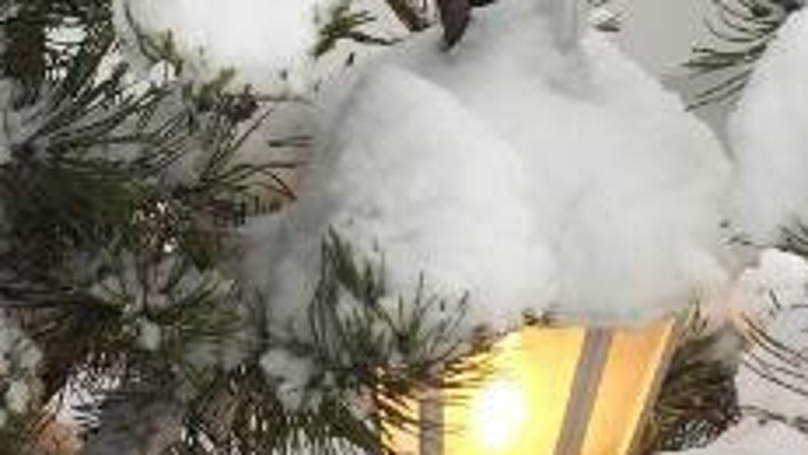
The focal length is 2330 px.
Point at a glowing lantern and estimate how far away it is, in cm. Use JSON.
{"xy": [526, 428], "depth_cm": 142.6}
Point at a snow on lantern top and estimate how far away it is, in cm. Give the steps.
Pixel: (508, 176)
Edge pixels: (302, 183), (725, 169)
Size in the image = sqrt((725 - 302)^2 + (183 - 169)^2) = 423 px
True size: about 24.1 cm
Depth = focal length * true size / size in the image = 2330 * 24.1 / 423 = 132.7 cm
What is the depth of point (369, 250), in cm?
124.5
